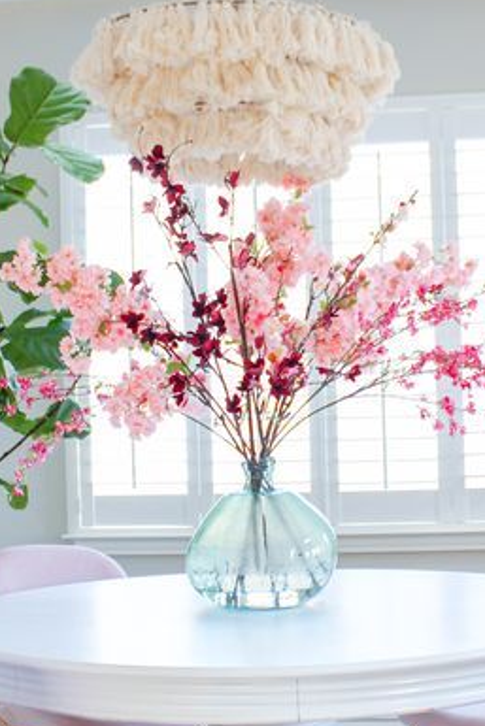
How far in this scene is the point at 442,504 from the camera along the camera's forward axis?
4.52 metres

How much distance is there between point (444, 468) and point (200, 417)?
0.92 m

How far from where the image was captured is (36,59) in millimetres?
4837

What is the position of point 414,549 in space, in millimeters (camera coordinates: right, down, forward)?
(599, 653, 4512)

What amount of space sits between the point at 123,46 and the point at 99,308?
54cm

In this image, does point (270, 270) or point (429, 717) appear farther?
point (429, 717)

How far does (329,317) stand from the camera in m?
2.30

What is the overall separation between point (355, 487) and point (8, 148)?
1.66m

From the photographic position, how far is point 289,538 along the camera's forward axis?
248cm

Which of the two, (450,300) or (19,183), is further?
(19,183)

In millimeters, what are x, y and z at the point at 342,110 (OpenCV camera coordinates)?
(192, -482, 2507)

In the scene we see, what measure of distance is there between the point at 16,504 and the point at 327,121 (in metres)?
1.78

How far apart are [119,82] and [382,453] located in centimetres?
231

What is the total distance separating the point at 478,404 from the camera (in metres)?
4.36

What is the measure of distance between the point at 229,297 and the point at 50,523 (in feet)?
7.96

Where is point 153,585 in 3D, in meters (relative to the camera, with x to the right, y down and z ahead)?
(-0.20, 0.51, 2.98)

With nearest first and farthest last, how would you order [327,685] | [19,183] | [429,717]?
[327,685] → [429,717] → [19,183]

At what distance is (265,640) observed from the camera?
85.9 inches

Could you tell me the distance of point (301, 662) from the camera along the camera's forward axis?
1.98 m

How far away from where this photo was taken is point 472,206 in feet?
15.0

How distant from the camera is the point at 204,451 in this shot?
465 cm

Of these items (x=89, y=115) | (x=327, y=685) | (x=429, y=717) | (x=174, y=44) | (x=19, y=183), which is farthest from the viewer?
(x=89, y=115)
